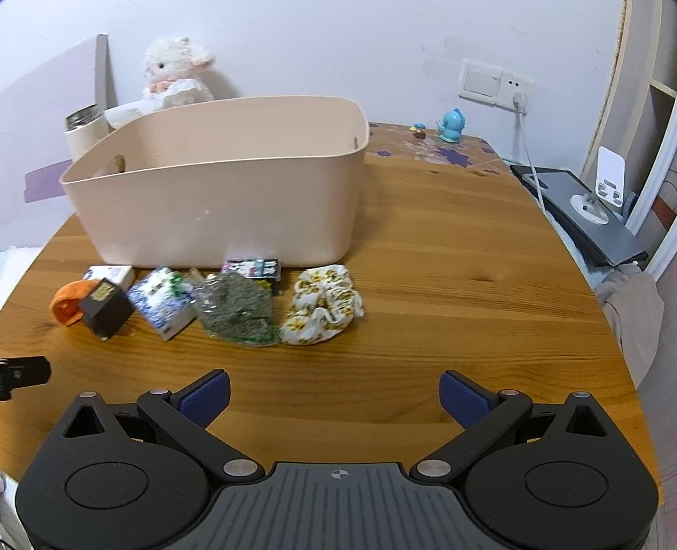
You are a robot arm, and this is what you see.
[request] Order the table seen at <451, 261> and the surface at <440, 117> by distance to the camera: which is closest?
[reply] The table seen at <451, 261> is closer.
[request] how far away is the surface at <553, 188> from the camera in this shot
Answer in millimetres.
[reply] About 567 mm.
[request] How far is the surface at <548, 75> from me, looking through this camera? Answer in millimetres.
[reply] 515 mm from the camera.
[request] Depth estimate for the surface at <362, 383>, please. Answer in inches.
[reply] Looks like 8.8 in.
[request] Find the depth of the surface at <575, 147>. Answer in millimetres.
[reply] The camera is 620 mm from the surface at <575, 147>.
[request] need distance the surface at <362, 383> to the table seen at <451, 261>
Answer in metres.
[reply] Estimated: 0.168 m.
